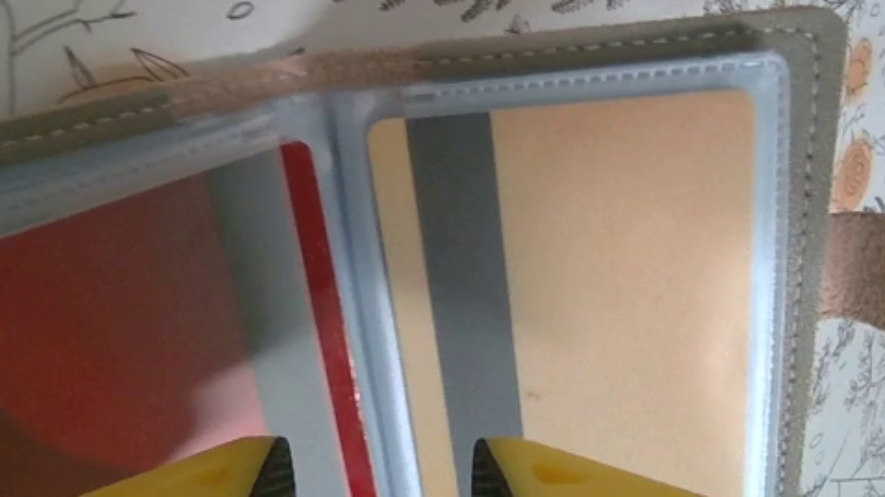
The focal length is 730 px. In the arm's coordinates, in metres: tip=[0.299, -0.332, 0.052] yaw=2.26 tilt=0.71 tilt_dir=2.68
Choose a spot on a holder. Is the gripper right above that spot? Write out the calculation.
Holder: pixel (51, 152)
Where the gripper would land: (261, 386)
Offset right in the picture ~ -0.030 m
Offset up in the picture ~ 0.041 m
Picture right, in the arm's axes = (cos(yaw), sin(yaw)) = (cos(2.26), sin(2.26)) = (-0.636, 0.772)
Picture up, in the arm's axes = (-sin(yaw), cos(yaw)) = (-0.772, -0.636)
Move = offset right * picture right + offset up * picture up = -0.030 * (-0.636, 0.772) + 0.041 * (-0.772, -0.636) = (-0.013, -0.049) m
Target = tip + move = (0.299, -0.332) + (-0.013, -0.049) = (0.286, -0.381) m
Length of the move = sqrt((-0.013)**2 + (-0.049)**2) = 0.051 m
Lined up (within 0.02 m)? 0.051 >= 0.02, so no
